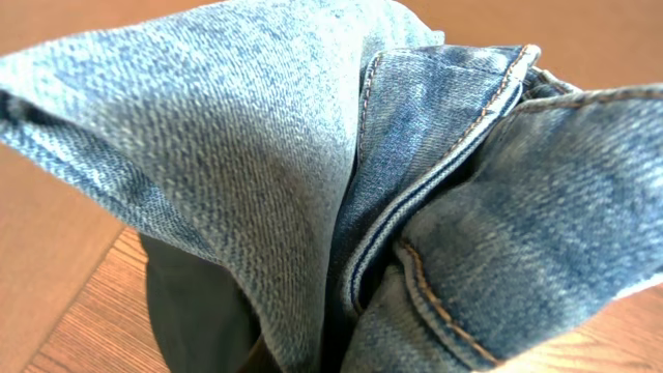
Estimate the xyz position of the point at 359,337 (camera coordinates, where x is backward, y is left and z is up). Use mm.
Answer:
(-67, -5, -30)

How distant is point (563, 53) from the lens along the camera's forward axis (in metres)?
0.389

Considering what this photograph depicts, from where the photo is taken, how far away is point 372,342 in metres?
0.064

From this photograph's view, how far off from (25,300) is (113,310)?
92 millimetres

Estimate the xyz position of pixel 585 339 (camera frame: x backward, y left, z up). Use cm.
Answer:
(-38.5, -29.2, -17.6)

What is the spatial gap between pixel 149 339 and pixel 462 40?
0.535 meters

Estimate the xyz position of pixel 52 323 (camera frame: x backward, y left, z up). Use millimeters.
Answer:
(-426, 359, -174)

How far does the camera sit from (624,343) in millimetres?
380

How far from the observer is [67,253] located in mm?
420

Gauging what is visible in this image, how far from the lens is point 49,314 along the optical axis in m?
0.421

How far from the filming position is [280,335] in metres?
0.065

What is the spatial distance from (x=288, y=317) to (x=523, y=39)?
458mm

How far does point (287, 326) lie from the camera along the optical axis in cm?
6.9

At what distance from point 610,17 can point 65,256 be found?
0.723 meters

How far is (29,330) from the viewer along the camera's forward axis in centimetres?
40.6

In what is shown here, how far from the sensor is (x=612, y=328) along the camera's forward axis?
38.7 centimetres

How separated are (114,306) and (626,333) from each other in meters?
0.624
